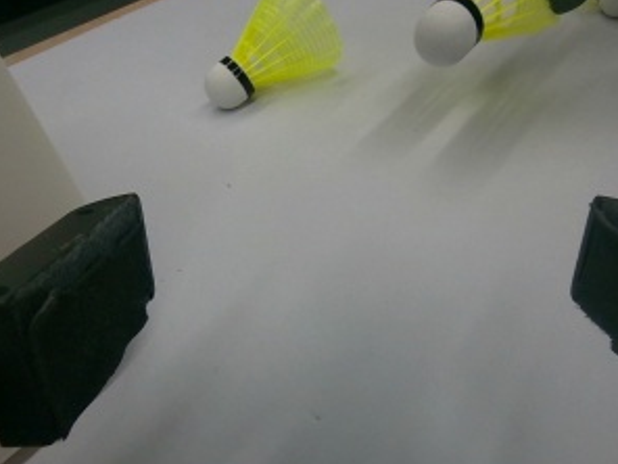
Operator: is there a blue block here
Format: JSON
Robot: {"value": false}
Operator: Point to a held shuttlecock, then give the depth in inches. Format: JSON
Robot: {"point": [479, 17], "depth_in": 7.9}
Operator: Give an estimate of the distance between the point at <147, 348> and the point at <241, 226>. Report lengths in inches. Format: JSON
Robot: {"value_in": 2.5}
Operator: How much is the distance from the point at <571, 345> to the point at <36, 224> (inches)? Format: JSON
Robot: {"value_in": 6.4}
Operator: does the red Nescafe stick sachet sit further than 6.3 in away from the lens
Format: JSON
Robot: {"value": null}
